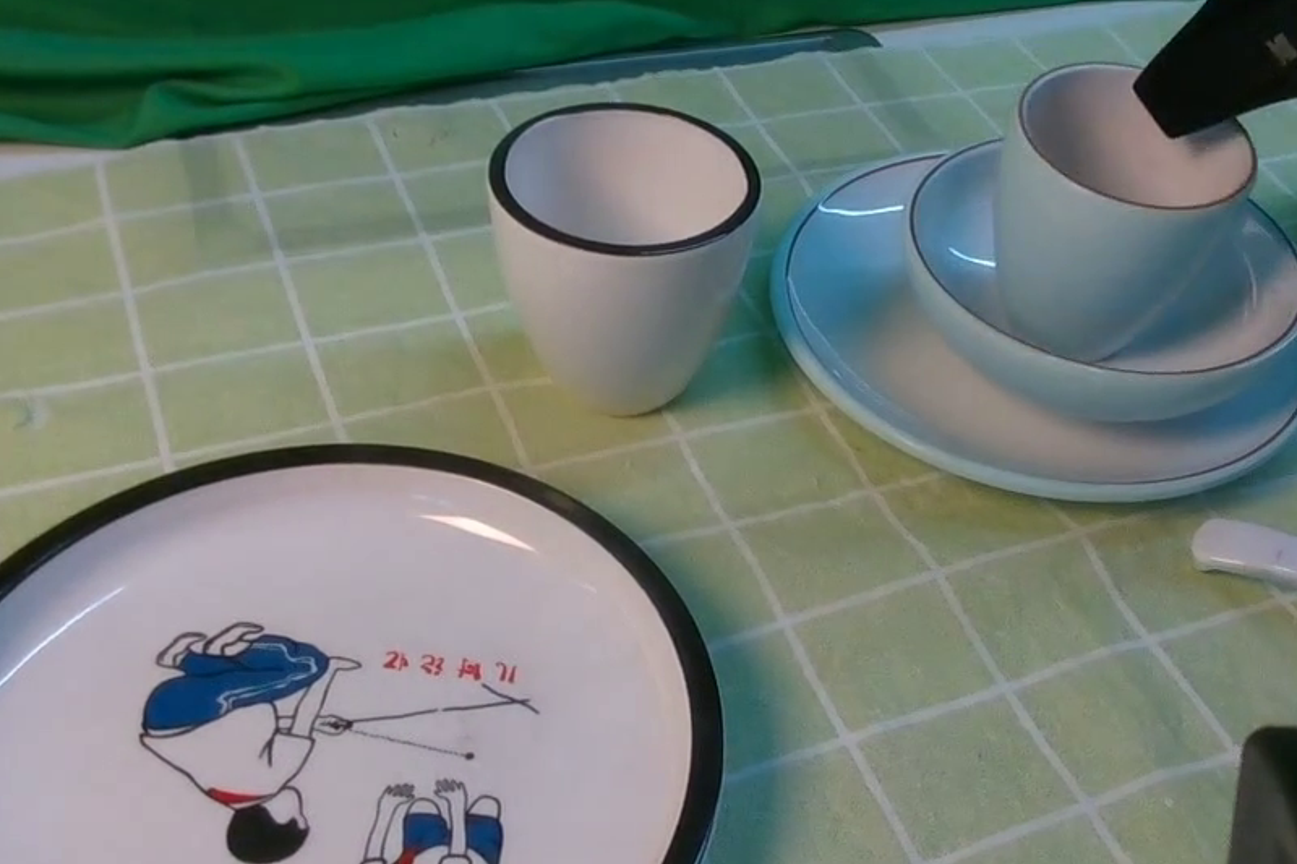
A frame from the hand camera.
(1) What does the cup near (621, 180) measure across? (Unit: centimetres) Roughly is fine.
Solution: roughly 7 cm
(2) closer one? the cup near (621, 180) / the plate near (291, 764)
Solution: the plate
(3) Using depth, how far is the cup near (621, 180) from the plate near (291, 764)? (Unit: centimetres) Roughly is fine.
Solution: roughly 19 cm
